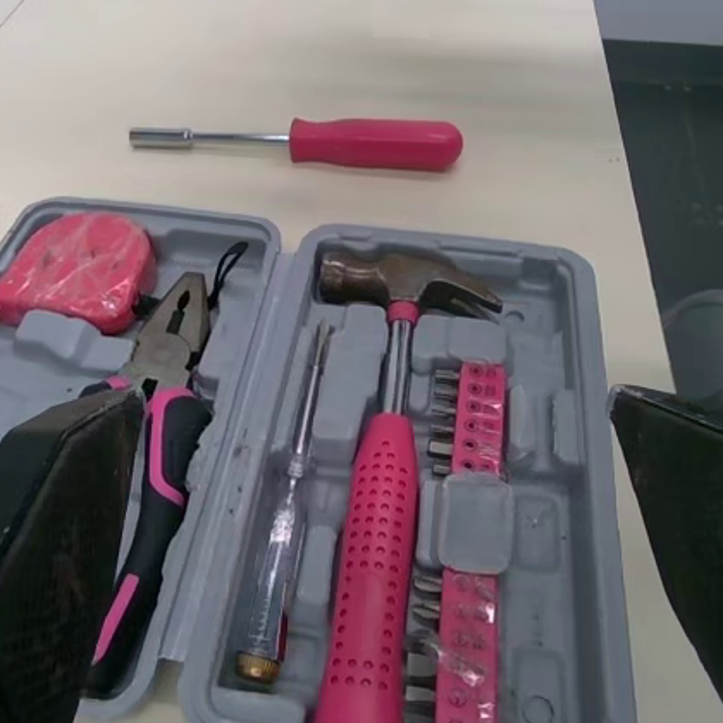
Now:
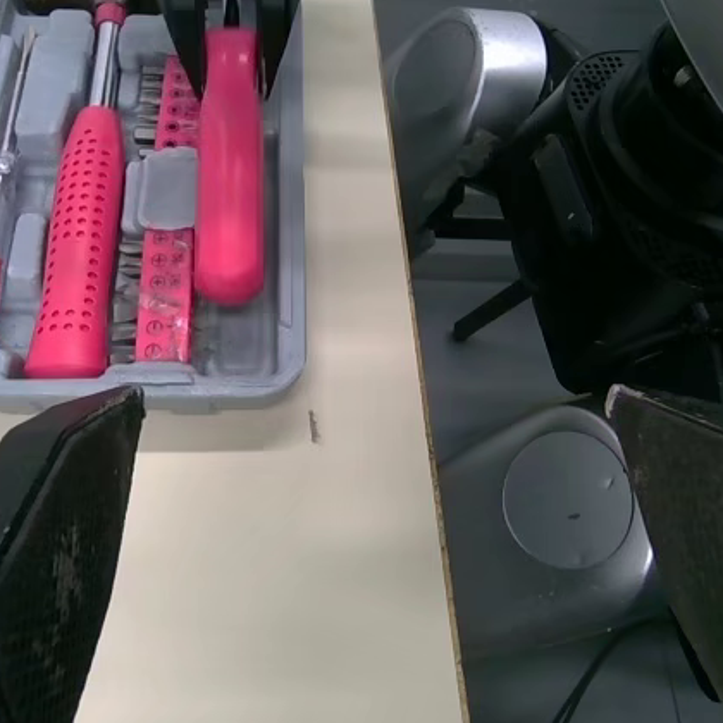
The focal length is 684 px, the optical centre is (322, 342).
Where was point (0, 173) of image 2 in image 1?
[295, 476]
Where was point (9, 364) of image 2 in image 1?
[302, 722]
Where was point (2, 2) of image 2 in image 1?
[305, 295]
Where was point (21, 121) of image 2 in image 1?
[319, 422]
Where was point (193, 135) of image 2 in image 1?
[493, 458]
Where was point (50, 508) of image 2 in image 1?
on the gripper
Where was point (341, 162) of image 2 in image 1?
hidden
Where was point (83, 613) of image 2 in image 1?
on the gripper
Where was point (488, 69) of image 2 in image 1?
out of view
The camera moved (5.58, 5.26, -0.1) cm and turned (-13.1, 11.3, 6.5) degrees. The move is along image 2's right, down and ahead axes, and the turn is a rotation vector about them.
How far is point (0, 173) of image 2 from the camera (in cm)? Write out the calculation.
In image 1: (295, 476)
Lens distortion: small
With the camera's turn undone = (295, 476) rotated by (13.1, -11.3, -6.5) degrees = (165, 329)
Parallax in x = 165 - 0 = 165 px
Pixels from centre = 165 - 322 = -157 px
Depth = (focal length * move right - pixels from centre * move ahead) / parallax = (684 * 5.58 - (-157) * (-0.1)) / 165 = (3816.72 - 15.7) / 165 = 3801.02 / 165 = 23.0 cm
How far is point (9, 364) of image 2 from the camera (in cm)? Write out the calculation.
In image 1: (302, 722)
Lens distortion: small
With the camera's turn undone = (302, 722) rotated by (13.1, -11.3, -6.5) degrees = (204, 550)
Parallax in x = 204 - 9 = 195 px
Pixels from centre = 204 - 322 = -118 px
Depth = (focal length * move right - pixels from centre * move ahead) / parallax = (684 * 5.58 - (-118) * (-0.1)) / 195 = (3816.72 - 11.8) / 195 = 3804.92 / 195 = 19.5 cm
